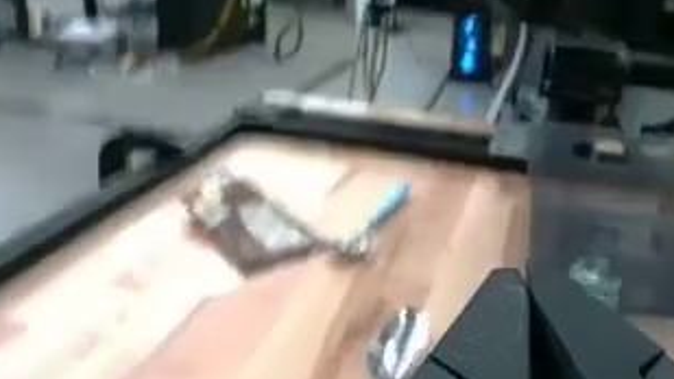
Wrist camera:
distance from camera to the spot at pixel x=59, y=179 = 2.894 meters.
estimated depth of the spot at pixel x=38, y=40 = 4.405 meters.
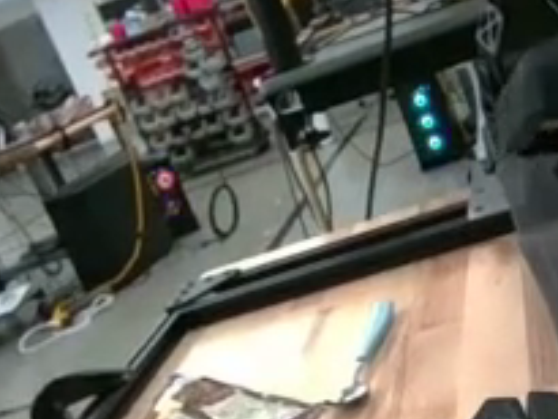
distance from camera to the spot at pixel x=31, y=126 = 5.138 meters.
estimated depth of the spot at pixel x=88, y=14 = 5.339 meters.
